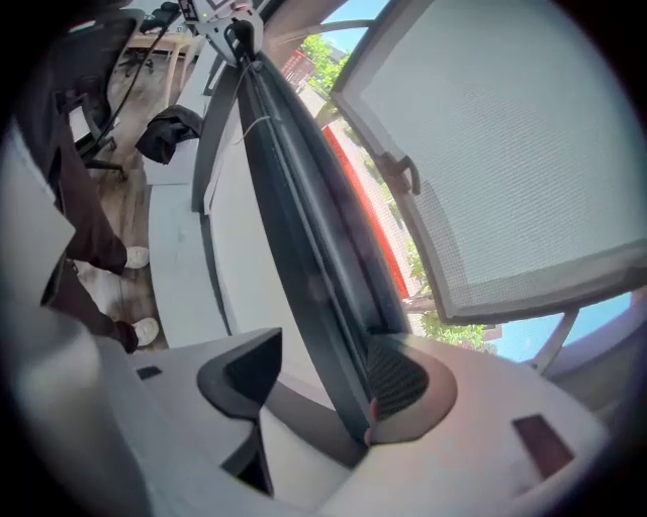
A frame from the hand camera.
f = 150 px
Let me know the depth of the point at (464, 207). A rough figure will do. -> 244 mm
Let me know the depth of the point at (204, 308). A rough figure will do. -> 643 mm
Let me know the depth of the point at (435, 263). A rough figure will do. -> 316 mm
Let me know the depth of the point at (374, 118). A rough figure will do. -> 338 mm
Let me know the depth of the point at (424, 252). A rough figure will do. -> 320 mm
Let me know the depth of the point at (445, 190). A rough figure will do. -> 267 mm
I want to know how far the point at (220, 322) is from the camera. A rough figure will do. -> 668 mm
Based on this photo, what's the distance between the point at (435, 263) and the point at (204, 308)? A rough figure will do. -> 969 mm
